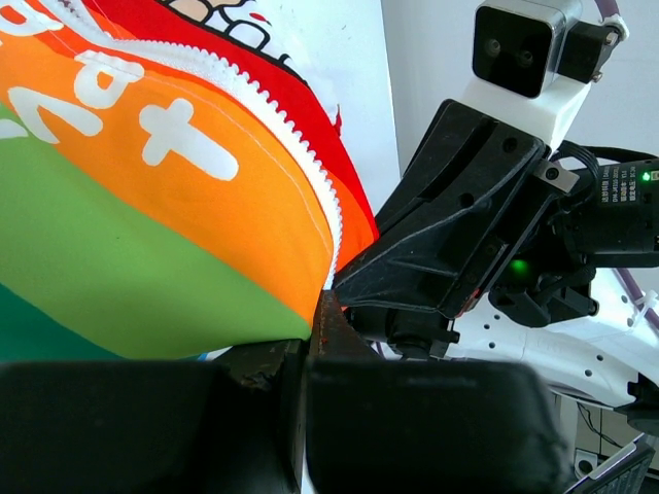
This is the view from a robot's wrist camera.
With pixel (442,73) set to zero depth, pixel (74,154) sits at -59.3 centimeters.
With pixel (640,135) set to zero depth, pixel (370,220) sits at -38.2 centimeters.
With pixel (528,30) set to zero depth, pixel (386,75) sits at 46.7 centimeters.
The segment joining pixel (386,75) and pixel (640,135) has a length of 37.7 centimeters.
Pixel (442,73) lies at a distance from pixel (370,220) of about 60.6 centimeters.
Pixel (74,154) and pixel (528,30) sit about 19.4 centimeters from each other.
